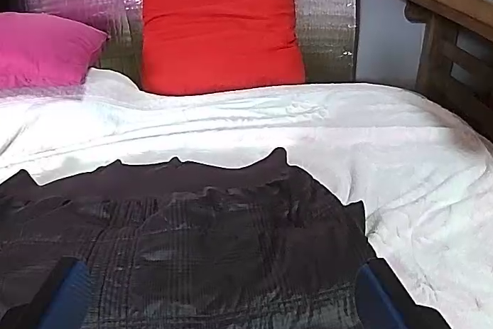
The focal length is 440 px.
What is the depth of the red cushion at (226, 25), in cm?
109.3
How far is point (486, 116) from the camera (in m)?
0.938
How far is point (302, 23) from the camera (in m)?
1.158
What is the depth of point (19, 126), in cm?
79.6
